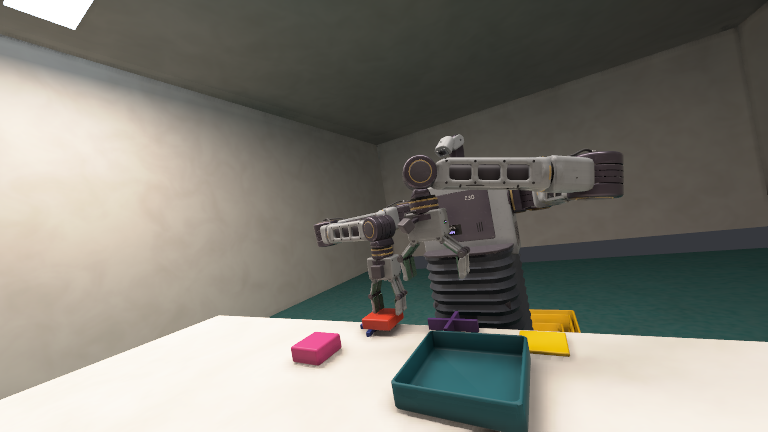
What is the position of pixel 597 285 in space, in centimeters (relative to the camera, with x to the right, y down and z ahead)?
(233.4, 76.0, 299.6)

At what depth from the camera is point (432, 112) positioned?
570.6cm

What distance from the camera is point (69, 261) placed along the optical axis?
2.370 m

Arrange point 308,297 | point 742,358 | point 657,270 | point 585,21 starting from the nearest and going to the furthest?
point 742,358
point 657,270
point 585,21
point 308,297

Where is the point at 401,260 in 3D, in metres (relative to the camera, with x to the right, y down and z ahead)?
(0.039, 0.100, 0.616)

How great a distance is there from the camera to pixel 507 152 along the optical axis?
5923 millimetres

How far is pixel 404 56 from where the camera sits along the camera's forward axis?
3.519 m

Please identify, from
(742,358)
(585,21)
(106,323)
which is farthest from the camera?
(585,21)

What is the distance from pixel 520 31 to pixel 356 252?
4.616m

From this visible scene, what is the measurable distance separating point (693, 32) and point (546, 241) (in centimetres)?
389.8

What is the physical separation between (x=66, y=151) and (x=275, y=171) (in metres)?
2.249

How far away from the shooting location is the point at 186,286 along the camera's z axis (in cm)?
309.9

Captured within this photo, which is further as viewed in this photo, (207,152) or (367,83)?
(367,83)

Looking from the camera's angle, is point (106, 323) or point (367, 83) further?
point (367, 83)

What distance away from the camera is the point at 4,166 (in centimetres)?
215.3

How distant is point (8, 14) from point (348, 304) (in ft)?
13.314

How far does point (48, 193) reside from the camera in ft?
7.632

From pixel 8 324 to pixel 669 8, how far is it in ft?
24.328

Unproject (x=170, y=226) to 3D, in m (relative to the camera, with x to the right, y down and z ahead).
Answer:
(-2.378, 0.117, 3.053)

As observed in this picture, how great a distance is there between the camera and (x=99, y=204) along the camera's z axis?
2.586 metres

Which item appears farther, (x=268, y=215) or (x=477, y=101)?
(x=477, y=101)

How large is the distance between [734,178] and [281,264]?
7.298 m

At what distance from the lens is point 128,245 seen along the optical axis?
8.928 ft
